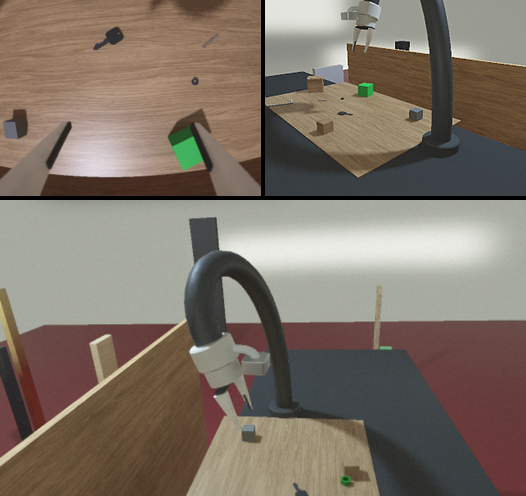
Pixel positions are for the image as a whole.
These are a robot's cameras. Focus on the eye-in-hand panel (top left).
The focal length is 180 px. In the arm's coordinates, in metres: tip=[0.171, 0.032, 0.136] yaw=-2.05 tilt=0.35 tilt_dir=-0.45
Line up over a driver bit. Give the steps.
Driver bit: at (210, 40)
Spot straight below the gripper: (135, 95)
Error right in the image ≈ 0.122 m
Error up in the image ≈ 0.088 m
Image right, in the arm's axes = (cos(yaw), sin(yaw)) = (cos(-2.05), sin(-2.05)) = (-0.461, -0.887)
Image up, in the arm's axes = (-sin(yaw), cos(yaw)) = (0.887, -0.461)
Move = error right * image right + error up * image up = 0.122 * (-0.461, -0.887) + 0.088 * (0.887, -0.461) = (0.022, -0.149) m
Goal = tip + move = (0.171, 0.032) + (0.022, -0.149) = (0.193, -0.117) m
Length of the move = sqrt(0.022^2 + (-0.149)^2) = 0.151 m
Lined up before the move (within 0.02 m)? 0.151 >= 0.02, so no
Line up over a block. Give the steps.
Block: at (185, 148)
Spot straight below the gripper: (135, 95)
Error right in the image ≈ 0.072 m
Error up in the image ≈ -0.071 m
Image right, in the arm's axes = (cos(yaw), sin(yaw)) = (cos(-2.05), sin(-2.05)) = (-0.461, -0.887)
Image up, in the arm's axes = (-sin(yaw), cos(yaw)) = (0.887, -0.461)
Move = error right * image right + error up * image up = 0.072 * (-0.461, -0.887) + (-0.071) * (0.887, -0.461) = (-0.096, -0.031) m
Goal = tip + move = (0.171, 0.032) + (-0.096, -0.031) = (0.075, 0.001) m
Length of the move = sqrt((-0.096)^2 + (-0.031)^2) = 0.101 m
Lined up before the move (within 0.02 m)? 0.101 >= 0.02, so no
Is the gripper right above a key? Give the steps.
Key: at (110, 38)
Spot straight below the gripper: (135, 95)
Error right in the image ≈ -0.039 m
Error up in the image ≈ 0.089 m
Image right, in the arm's axes = (cos(yaw), sin(yaw)) = (cos(-2.05), sin(-2.05)) = (-0.461, -0.887)
Image up, in the arm's axes = (-sin(yaw), cos(yaw)) = (0.887, -0.461)
Move = error right * image right + error up * image up = -0.039 * (-0.461, -0.887) + 0.089 * (0.887, -0.461) = (0.097, -0.006) m
Goal = tip + move = (0.171, 0.032) + (0.097, -0.006) = (0.268, 0.026) m
Length of the move = sqrt(0.097^2 + (-0.006)^2) = 0.097 m
Lined up (within 0.02 m)? 0.097 >= 0.02, so no
